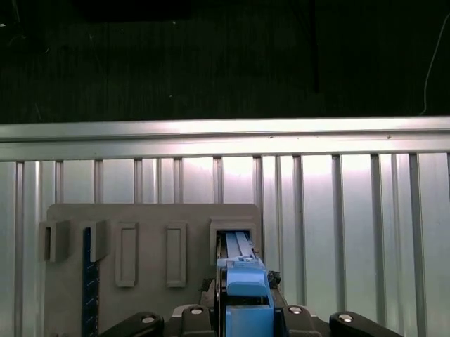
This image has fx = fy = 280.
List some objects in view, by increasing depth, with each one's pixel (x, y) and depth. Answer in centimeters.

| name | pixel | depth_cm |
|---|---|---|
| dark blue circuit strip | [90, 270] | 24.9 |
| gray plastic holder board | [157, 258] | 26.4 |

